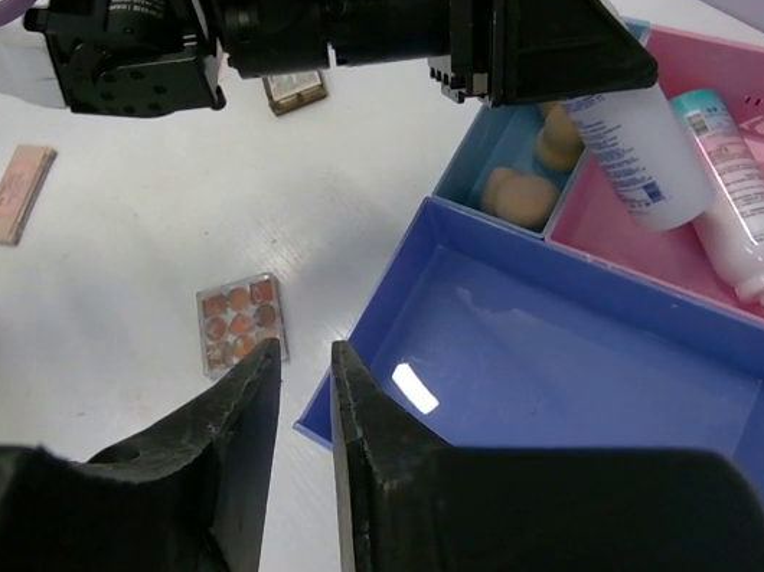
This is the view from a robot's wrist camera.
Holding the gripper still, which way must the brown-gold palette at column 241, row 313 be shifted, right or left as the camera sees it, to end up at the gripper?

right

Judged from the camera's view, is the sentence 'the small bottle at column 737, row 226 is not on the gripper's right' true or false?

false

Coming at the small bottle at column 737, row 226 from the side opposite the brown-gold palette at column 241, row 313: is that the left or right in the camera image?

right

